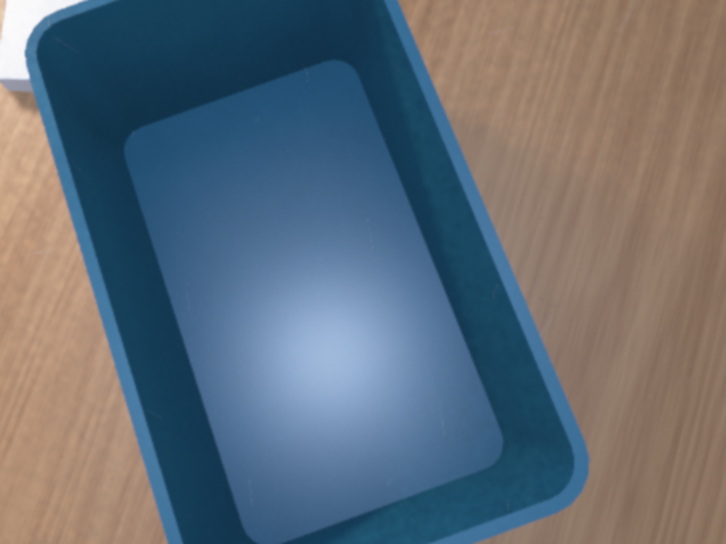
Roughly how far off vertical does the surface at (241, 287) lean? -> ~90°
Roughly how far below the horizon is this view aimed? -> ~80°
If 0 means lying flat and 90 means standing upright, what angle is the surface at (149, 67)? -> ~90°
